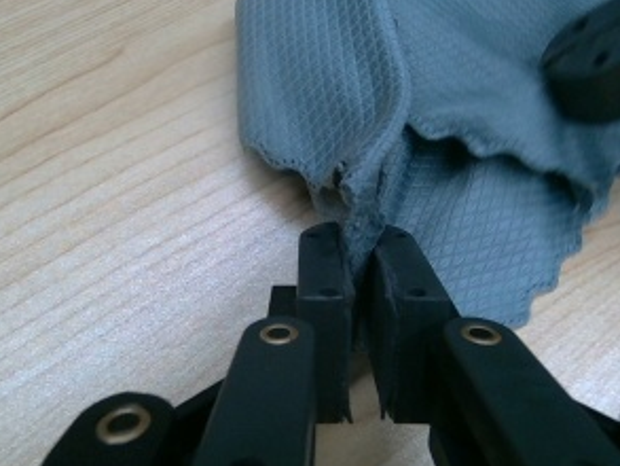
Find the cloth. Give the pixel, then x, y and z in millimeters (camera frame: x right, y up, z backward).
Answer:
(451,90), at (33, 33, -108)

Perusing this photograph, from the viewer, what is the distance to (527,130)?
108mm

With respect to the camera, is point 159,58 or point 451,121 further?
point 159,58

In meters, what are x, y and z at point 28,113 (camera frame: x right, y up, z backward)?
(-0.084, 0.036, -0.136)

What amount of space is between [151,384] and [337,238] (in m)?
0.054

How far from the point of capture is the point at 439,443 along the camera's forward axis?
70 millimetres

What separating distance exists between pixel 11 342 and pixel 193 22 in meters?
0.113

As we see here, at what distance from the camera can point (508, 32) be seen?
0.127 metres

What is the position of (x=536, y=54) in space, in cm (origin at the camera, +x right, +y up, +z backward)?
(6.3, 4.9, -12.7)

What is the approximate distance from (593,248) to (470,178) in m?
0.042

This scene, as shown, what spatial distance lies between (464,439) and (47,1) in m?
0.182

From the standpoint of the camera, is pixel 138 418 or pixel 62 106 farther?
pixel 62 106

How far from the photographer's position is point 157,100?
0.459 feet

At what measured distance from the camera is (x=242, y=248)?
0.391 feet

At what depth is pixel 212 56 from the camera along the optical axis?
14.8cm

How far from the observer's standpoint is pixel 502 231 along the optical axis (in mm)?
101

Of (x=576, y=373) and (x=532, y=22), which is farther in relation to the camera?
(x=532, y=22)

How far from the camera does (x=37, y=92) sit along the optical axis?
140 mm
